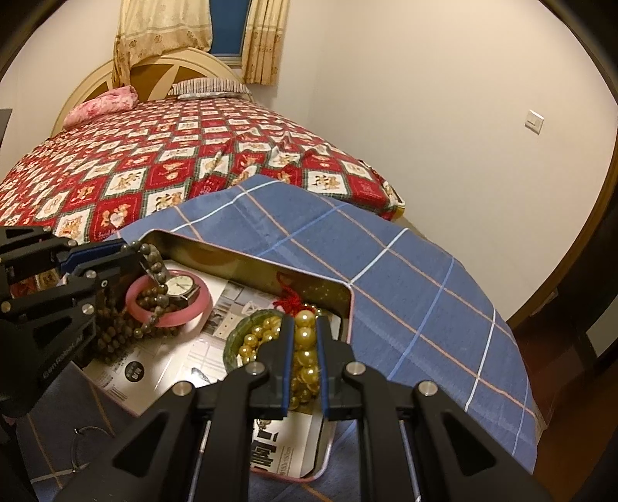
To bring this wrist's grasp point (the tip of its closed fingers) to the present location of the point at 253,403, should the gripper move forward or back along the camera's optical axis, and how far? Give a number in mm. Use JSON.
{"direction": "back", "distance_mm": 65}

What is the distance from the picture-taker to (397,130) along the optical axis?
4.229 feet

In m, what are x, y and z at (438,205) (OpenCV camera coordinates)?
(0.799, -0.340, 1.191)

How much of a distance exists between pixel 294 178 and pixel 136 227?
285mm

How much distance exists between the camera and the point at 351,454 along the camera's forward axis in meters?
0.130

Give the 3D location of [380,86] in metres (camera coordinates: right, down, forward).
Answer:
(0.554, -1.251, 1.263)

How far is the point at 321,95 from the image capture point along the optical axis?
186.7 cm

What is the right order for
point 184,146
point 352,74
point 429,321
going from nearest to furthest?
point 429,321 → point 184,146 → point 352,74

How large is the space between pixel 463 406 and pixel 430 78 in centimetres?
156.3

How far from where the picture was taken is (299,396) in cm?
13.9

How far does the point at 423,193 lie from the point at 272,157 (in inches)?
45.92

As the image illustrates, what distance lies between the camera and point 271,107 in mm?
1968

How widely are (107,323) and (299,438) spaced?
0.173 m

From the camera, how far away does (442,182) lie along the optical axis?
3.686ft

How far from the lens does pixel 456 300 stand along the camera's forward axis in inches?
10.10

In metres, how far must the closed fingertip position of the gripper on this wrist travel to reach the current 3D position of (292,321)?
0.018

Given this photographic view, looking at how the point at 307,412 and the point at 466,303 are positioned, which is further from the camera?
the point at 466,303

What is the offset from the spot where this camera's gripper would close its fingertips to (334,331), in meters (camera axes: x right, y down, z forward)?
(0.028, 0.024, 0.073)

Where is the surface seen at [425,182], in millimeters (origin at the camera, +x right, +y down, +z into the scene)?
(747, -491, 1229)

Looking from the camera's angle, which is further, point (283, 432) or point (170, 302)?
point (170, 302)

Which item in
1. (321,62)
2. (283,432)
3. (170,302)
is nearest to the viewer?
(283,432)

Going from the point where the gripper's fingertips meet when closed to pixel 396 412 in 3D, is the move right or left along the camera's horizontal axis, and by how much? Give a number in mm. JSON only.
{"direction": "right", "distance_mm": 26}

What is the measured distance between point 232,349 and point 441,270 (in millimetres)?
285

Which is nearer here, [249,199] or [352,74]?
[249,199]

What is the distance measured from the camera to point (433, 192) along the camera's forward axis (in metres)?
1.197

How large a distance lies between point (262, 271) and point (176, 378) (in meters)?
0.117

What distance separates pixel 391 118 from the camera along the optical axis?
1299 mm
